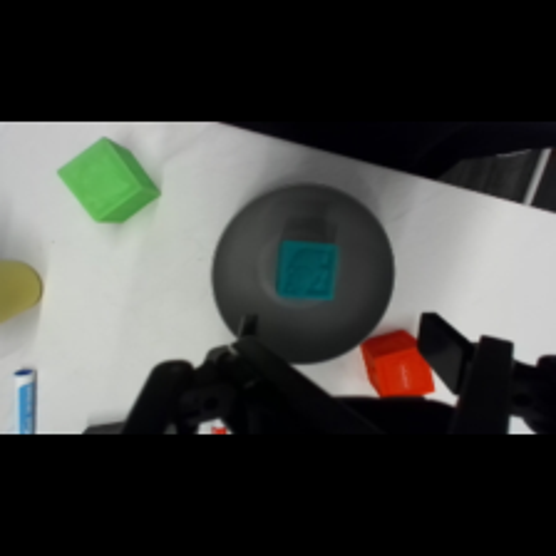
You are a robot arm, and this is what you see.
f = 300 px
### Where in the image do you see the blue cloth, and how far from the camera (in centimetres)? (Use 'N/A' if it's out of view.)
N/A

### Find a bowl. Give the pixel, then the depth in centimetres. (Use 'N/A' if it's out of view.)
249,249, 33 centimeters

